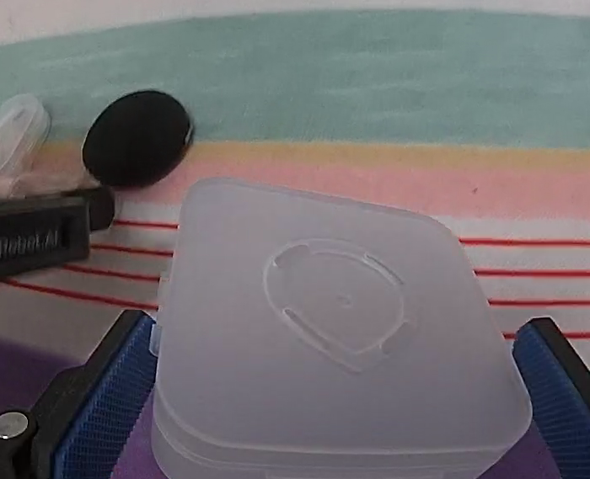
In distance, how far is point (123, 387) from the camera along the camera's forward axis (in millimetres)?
97

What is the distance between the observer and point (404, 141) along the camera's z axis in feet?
0.704

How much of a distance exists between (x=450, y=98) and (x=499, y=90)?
0.024 m

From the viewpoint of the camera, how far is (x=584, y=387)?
8.0cm

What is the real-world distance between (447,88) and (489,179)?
51 millimetres

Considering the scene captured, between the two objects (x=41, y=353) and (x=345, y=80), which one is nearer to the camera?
(x=41, y=353)

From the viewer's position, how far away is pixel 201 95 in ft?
0.815

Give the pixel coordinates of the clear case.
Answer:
(15, 135)

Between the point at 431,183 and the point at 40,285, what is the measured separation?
18.3cm

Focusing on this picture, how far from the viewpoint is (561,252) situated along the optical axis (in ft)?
0.593

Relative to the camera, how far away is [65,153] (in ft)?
0.829

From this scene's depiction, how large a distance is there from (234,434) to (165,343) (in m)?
0.028

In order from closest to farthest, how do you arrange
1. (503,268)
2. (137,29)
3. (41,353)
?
(503,268)
(41,353)
(137,29)

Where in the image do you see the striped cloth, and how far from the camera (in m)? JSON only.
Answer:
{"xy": [415, 55], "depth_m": 0.232}

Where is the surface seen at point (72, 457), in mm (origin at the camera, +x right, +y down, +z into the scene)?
(-36, 36, 74)

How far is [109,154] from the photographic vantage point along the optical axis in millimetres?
234

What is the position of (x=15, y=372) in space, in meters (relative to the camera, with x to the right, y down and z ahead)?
(-0.128, 0.063, 0.208)

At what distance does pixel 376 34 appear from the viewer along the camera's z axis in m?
0.242

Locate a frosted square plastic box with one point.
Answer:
(331,332)

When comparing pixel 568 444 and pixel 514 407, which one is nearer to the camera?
pixel 568 444
